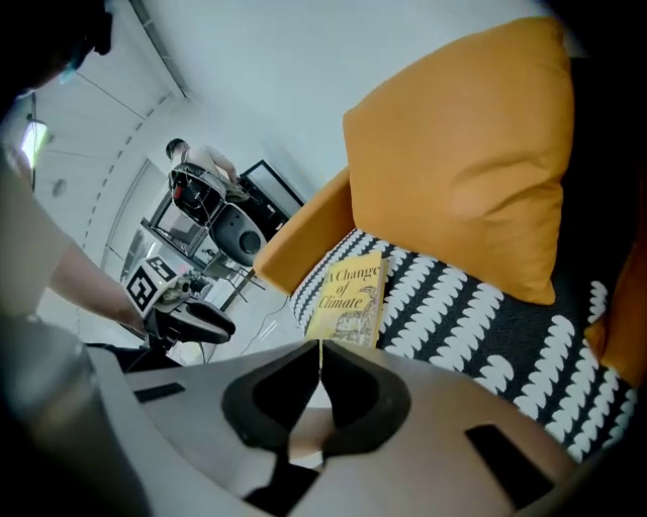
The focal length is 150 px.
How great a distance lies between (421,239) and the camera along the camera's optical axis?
24.9 centimetres

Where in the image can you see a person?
(207,163)

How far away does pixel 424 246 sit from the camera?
0.253 metres

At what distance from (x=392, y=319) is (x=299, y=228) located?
38.4cm

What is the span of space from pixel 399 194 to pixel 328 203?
11.12 inches

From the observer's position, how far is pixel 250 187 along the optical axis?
4.248 ft

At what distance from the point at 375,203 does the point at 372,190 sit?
32 mm

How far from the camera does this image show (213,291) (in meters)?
1.681

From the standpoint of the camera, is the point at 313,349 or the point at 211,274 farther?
the point at 211,274

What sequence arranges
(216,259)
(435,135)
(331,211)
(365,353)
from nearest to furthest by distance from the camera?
1. (365,353)
2. (435,135)
3. (331,211)
4. (216,259)

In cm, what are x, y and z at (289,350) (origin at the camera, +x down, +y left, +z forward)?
(5.5, 2.1, 8.1)

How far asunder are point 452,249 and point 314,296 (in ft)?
1.155

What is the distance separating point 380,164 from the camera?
0.274 metres

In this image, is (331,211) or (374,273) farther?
(331,211)

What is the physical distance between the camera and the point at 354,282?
1.060 ft

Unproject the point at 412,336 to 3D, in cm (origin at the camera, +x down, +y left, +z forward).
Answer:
(12.3, -13.9, 20.6)

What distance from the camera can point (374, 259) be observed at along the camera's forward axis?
32.2cm

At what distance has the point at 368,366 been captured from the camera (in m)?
0.065
